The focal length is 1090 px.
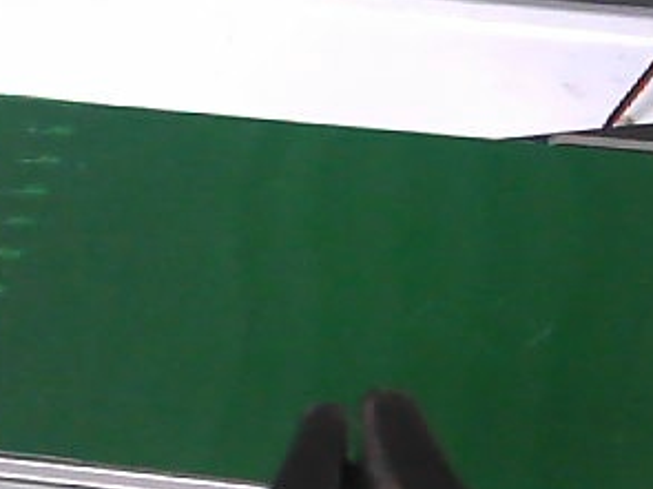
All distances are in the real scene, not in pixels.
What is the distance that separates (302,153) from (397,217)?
0.04 m

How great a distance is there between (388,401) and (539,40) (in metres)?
0.46

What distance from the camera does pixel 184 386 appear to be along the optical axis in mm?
330

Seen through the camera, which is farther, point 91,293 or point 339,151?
point 339,151

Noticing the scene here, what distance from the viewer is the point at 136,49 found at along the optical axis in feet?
1.76

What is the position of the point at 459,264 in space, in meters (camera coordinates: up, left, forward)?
(-0.007, -0.044, 0.361)

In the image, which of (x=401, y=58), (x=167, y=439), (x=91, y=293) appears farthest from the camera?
(x=401, y=58)

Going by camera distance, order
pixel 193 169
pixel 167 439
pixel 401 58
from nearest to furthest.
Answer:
pixel 167 439 < pixel 193 169 < pixel 401 58

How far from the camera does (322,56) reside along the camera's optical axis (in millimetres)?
534

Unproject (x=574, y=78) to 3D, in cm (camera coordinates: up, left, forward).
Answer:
(8.1, -12.1, 52.6)

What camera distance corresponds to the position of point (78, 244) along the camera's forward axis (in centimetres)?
36.5

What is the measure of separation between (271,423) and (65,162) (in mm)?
130

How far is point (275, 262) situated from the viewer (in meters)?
0.36

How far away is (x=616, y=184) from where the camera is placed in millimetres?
385

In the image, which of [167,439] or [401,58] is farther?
[401,58]

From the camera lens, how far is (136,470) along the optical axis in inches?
12.30

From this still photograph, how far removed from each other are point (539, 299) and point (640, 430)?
53 mm

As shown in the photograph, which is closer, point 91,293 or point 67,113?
point 91,293

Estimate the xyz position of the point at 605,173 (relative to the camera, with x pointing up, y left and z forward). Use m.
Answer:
(0.025, -0.100, 0.388)

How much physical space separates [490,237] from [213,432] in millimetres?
116

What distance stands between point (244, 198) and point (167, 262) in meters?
0.04

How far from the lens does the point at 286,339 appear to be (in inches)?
13.43

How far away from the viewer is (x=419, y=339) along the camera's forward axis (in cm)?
34.2
